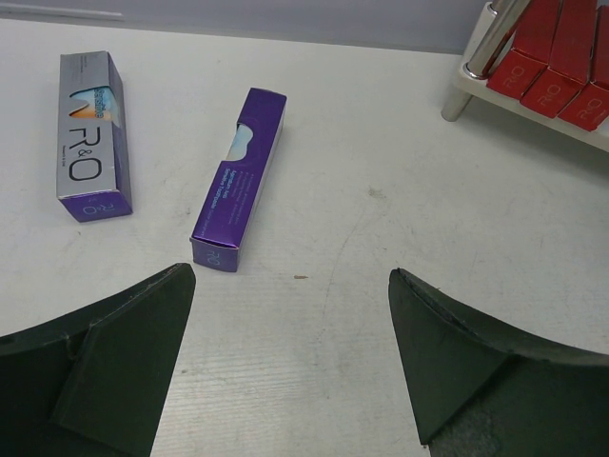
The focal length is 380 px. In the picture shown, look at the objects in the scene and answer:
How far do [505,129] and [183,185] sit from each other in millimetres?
410

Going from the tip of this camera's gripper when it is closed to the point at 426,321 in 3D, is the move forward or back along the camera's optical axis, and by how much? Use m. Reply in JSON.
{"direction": "back", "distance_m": 0.044}

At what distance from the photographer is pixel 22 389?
0.198 feet

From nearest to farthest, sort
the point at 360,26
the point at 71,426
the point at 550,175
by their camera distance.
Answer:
the point at 71,426
the point at 550,175
the point at 360,26

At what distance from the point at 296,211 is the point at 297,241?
0.033 meters

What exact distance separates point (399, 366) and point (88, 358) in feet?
0.913

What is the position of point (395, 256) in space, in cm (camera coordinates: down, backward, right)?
(2.3, -36.5, 9.0)

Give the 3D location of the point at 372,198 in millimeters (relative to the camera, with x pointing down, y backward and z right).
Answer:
(-36, -396, 74)

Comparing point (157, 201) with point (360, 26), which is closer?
point (157, 201)

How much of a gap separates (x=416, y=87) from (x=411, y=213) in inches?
8.29

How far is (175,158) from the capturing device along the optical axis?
38.7 cm

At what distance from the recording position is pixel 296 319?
32.0 centimetres

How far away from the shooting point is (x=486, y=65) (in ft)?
1.344

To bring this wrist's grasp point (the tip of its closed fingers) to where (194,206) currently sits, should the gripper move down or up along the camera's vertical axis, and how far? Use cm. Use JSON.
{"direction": "up", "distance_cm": 4.3}

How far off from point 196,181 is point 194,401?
205mm

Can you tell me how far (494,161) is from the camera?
1.480 feet

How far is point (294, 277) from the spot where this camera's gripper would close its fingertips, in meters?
0.191

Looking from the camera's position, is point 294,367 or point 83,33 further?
point 83,33

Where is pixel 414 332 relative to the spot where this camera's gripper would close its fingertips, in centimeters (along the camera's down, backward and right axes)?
(1.4, 3.3, 4.0)

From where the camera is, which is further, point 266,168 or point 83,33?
point 83,33

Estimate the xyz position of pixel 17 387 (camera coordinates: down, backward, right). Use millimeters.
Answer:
(25, -60, -46)

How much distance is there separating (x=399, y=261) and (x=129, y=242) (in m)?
0.251

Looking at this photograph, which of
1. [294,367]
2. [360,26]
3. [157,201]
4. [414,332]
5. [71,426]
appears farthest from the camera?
[360,26]

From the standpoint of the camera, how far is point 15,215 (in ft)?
1.086

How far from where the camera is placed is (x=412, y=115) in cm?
47.2

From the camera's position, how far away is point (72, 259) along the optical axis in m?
0.318

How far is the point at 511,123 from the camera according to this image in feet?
1.613
